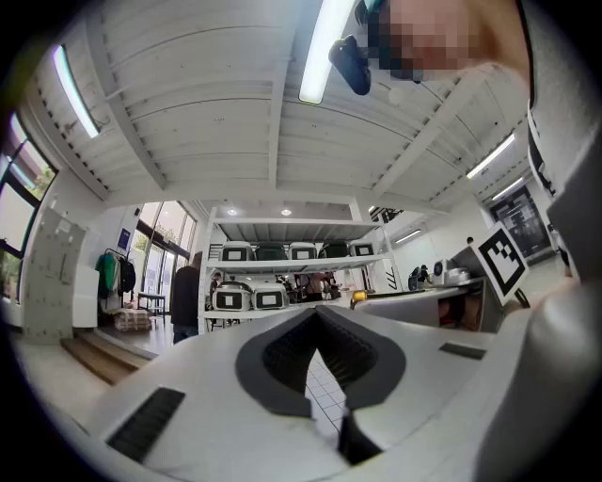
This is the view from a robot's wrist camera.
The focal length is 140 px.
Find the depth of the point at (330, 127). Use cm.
140.1 centimeters
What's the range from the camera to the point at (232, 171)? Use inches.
71.7 inches
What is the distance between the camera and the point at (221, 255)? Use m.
1.184 meters
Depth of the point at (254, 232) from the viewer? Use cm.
152.5 centimeters
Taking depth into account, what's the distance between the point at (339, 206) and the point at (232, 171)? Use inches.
155.4 inches
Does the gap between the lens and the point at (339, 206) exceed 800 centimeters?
No
